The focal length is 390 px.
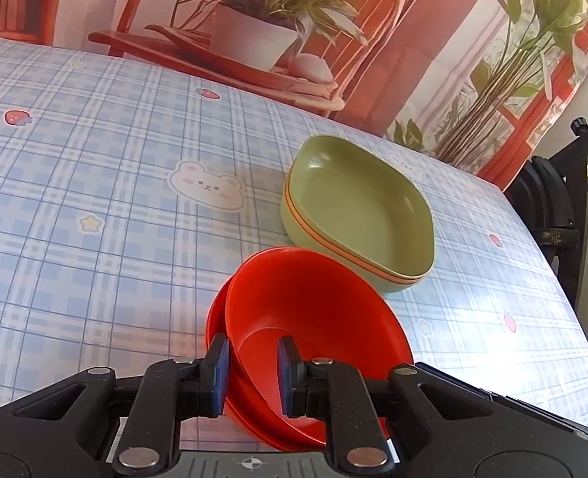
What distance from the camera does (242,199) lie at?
327mm

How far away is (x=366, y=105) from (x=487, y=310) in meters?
0.47

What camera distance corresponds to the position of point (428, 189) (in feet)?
1.70

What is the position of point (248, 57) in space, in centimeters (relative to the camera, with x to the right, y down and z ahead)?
(-6.8, -29.7, 58.2)

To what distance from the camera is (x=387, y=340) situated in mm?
204

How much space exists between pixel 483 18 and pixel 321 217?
560mm

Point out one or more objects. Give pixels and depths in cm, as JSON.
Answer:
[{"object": "worktop", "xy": [28, 222], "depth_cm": 21.4}]

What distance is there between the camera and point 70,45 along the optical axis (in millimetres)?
490

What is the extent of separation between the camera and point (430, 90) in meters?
0.69

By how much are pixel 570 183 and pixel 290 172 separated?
886 mm

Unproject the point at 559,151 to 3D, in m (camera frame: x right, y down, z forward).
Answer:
(0.723, -0.235, 0.841)

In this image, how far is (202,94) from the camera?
42.4cm

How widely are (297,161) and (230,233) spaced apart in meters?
0.09

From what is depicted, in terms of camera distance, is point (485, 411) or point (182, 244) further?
point (182, 244)

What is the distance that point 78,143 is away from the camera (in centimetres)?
28.3

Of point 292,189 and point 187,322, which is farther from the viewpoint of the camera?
point 292,189

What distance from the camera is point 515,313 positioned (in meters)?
0.42

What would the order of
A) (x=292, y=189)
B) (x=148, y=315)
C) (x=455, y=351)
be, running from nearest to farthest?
(x=148, y=315), (x=292, y=189), (x=455, y=351)
